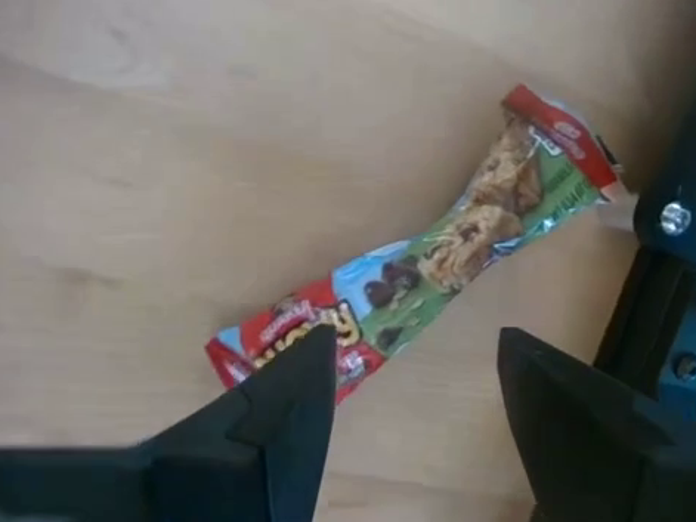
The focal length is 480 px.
Prompt: Which is more close to camera, the spot at pixel (495, 482) or the frame rail at (686, 365)?
Response: frame rail at (686, 365)

Prompt: Estimate the distance between the camera and the spot at pixel (285, 101). I need it in centimeters. Just the number.
Response: 12.6

Prompt: Length of the straight line joining the spot at pixel (401, 200) and the frame rail at (686, 365)? I need it in centimeters. Just the number.
Response: 9.5

Prompt: What depth would a depth sensor at the camera report for the spot at pixel (238, 346)? I need it in centimeters. Just the number.
Response: 12.8

Prompt: How far from the camera would you say the spot at pixel (188, 111) is? I need it in centimeters. Just the number.
Response: 12.4

Prompt: depth of the spot at pixel (401, 200)
I need it in centimeters. Just the number.
Response: 13.4

Prompt: Compute the depth of the spot at pixel (206, 247) in camera coordinates. I need it in centimeters. Just the number.
Response: 13.1

